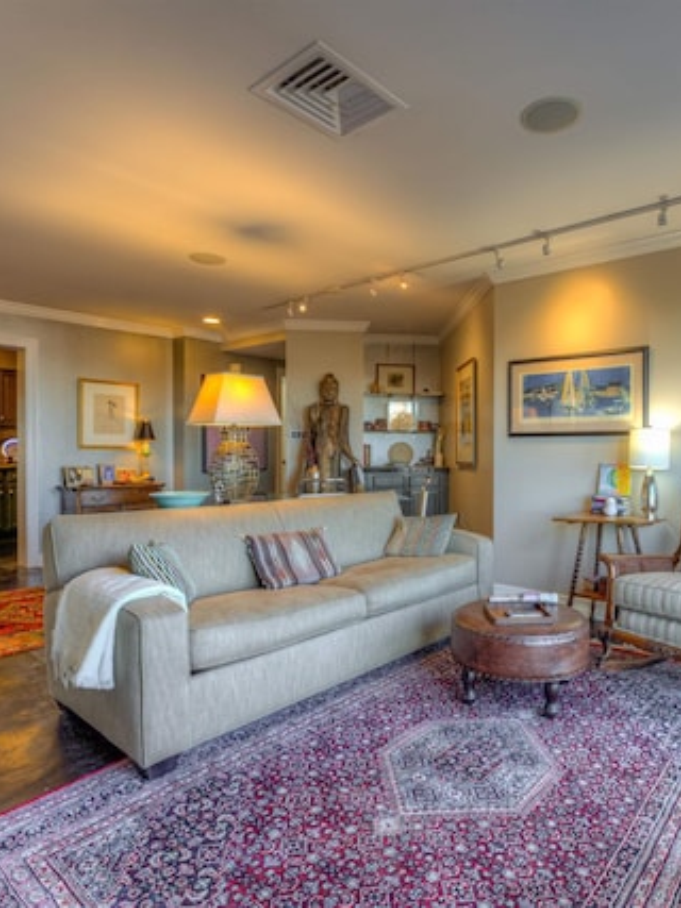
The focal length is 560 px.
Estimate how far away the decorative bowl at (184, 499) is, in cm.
316.2
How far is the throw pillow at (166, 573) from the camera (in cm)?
240.0
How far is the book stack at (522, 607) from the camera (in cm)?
258.6
